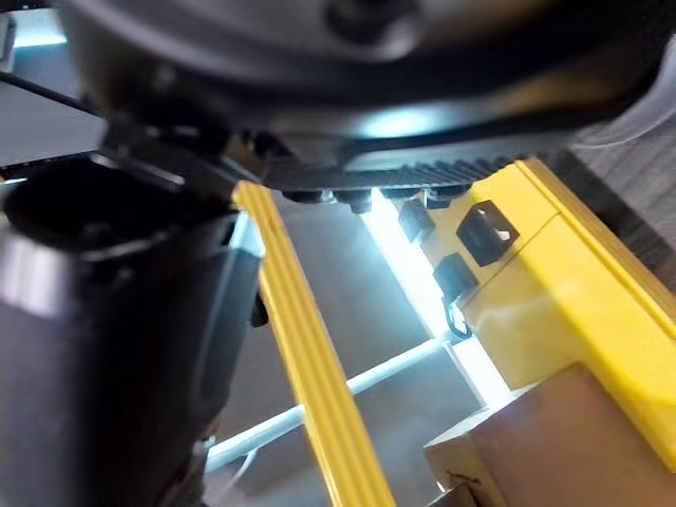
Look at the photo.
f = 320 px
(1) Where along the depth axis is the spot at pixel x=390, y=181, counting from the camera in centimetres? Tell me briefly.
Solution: Somewhere near 7.7 cm.
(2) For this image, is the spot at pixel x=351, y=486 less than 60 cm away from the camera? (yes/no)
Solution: yes
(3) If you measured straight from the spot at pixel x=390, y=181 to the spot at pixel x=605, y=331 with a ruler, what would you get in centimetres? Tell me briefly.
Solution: They're about 64.9 cm apart.
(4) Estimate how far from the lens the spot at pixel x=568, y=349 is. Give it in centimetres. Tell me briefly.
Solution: Maybe 61.7 cm.
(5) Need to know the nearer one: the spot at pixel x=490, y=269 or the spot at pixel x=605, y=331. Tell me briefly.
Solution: Looks like the spot at pixel x=605, y=331.
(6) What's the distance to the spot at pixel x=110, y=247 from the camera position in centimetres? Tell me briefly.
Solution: Maybe 4.2 cm.
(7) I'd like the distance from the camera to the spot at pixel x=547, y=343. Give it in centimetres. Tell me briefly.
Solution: 66.1 cm or so.
